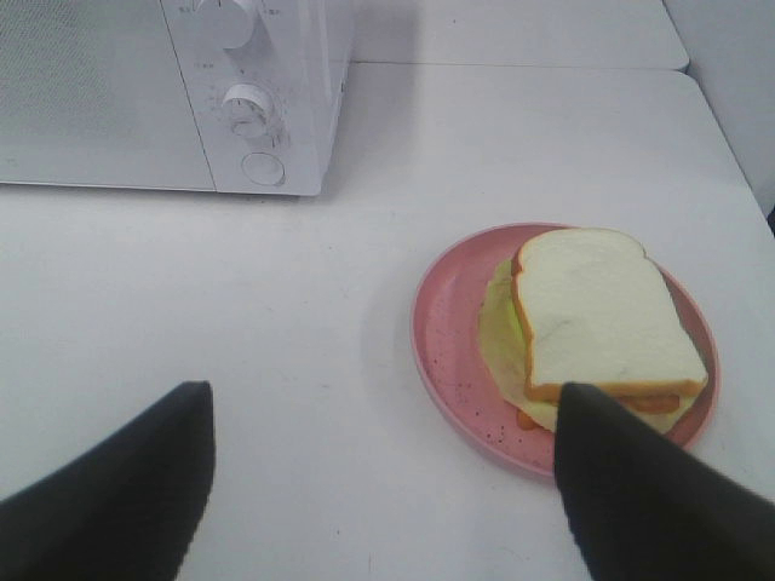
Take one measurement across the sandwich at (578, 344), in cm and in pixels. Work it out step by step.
Real span ≈ 12.9 cm
Opposite edges: (497, 384), (671, 300)
Apparent span = √((671 − 497)² + (384 − 300)²) = 193 px
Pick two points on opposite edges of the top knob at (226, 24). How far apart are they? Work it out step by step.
Real span ≈ 3.3 cm
Opposite edges: (205, 24), (256, 24)
Apparent span = 256 − 205 = 51 px
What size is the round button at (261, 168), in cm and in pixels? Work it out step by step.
Real span ≈ 3.5 cm
Opposite edges: (242, 168), (283, 168)
Apparent span = 283 − 242 = 41 px
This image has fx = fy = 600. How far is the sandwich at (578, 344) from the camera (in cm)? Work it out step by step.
Depth = focal length × real span / apparent span = 600 × 12.9 / 193 = 40.1 cm
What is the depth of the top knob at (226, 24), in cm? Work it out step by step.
Depth = focal length × real span / apparent span = 600 × 3.3 / 51 = 38.8 cm
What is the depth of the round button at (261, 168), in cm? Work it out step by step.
Depth = focal length × real span / apparent span = 600 × 3.5 / 41 = 51.2 cm
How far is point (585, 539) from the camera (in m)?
0.11
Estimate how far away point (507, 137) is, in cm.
61.1
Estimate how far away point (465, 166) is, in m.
0.58
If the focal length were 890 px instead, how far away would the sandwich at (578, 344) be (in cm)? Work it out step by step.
Depth = focal length × real span / apparent span = 890 × 12.9 / 193 = 59.5 cm
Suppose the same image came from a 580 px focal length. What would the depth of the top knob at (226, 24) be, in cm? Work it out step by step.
Depth = focal length × real span / apparent span = 580 × 3.3 / 51 = 37.5 cm
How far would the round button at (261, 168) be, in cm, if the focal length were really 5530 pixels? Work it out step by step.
Depth = focal length × real span / apparent span = 5530 × 3.5 / 41 = 472.1 cm
